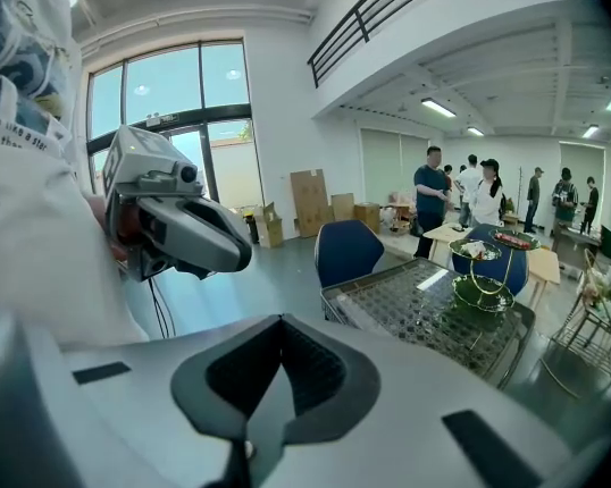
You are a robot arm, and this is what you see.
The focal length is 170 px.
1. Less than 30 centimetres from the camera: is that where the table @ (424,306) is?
no
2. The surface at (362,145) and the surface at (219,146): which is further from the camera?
the surface at (362,145)
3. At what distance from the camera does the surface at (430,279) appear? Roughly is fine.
approx. 69 centimetres
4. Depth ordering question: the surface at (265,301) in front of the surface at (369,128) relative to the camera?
yes
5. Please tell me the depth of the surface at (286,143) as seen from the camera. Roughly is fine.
approx. 299 centimetres
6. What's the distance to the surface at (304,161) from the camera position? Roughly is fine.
approx. 323 centimetres
